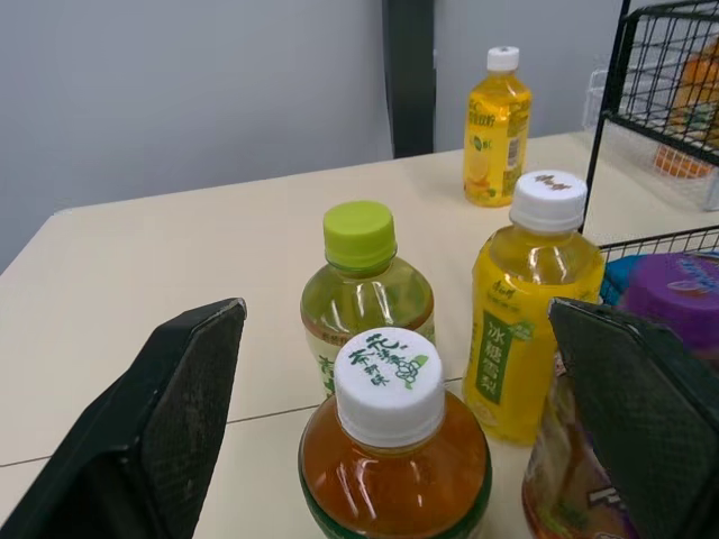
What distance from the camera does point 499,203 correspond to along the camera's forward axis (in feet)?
1.580

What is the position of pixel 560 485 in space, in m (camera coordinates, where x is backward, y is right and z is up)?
(-0.179, 0.082, -0.088)

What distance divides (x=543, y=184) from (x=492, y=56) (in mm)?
283

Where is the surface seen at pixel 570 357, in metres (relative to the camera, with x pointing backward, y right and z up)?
(-0.095, 0.045, -0.019)

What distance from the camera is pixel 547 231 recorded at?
188mm

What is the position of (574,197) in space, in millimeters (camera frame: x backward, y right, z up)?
(-181, 88, 30)

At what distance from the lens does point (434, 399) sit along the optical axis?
0.376 feet

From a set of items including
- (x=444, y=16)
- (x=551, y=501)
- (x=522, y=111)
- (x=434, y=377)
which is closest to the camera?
(x=434, y=377)

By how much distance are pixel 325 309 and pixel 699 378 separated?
0.486 ft

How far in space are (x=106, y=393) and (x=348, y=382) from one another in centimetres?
6.4

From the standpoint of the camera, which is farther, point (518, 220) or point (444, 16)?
point (444, 16)

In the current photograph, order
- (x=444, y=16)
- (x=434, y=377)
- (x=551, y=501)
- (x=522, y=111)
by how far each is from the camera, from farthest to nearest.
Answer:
1. (x=444, y=16)
2. (x=522, y=111)
3. (x=551, y=501)
4. (x=434, y=377)

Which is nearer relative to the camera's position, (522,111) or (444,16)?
(522,111)

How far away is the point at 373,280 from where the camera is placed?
191 millimetres

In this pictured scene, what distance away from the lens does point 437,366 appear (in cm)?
11.8

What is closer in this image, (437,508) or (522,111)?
(437,508)

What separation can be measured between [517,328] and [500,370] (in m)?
0.032

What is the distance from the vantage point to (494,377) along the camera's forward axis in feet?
0.761

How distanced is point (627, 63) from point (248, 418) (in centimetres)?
30.6

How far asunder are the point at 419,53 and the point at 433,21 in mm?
46

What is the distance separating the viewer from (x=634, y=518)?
73mm

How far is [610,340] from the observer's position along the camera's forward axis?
0.258 ft

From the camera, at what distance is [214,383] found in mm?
80
